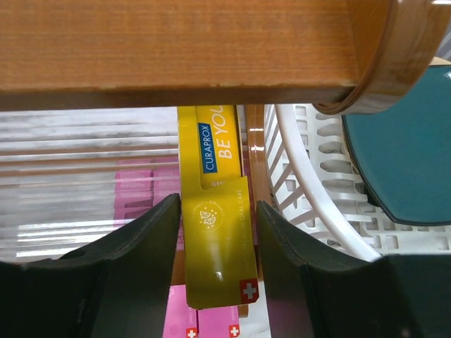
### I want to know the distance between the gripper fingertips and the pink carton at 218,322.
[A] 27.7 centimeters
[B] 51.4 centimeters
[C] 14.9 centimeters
C

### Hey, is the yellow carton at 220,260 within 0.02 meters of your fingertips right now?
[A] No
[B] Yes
A

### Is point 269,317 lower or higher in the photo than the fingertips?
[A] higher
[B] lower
B

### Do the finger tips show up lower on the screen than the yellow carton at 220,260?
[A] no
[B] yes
A

